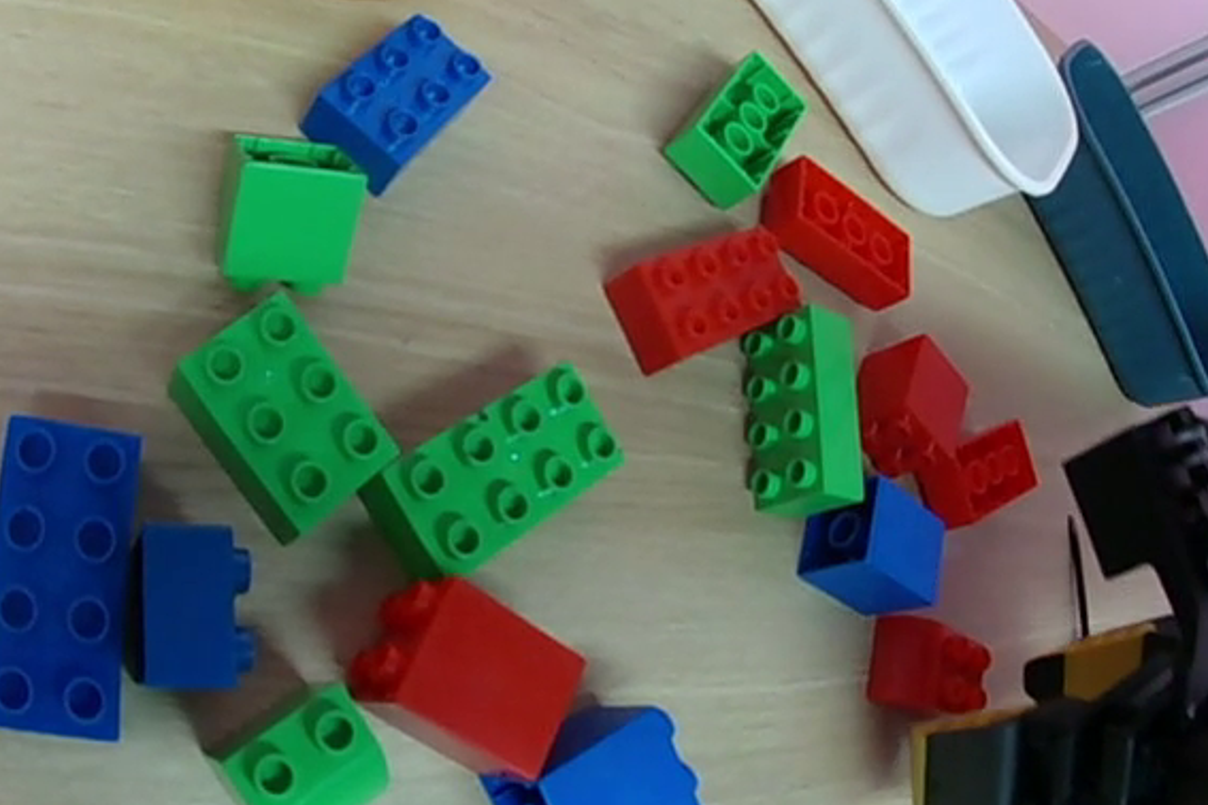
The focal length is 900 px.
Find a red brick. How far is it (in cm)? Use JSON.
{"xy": [465, 671], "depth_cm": 18.8}
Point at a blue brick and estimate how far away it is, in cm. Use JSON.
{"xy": [601, 791], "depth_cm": 20.1}
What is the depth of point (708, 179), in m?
0.30
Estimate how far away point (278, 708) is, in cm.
18.3
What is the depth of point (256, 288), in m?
0.21
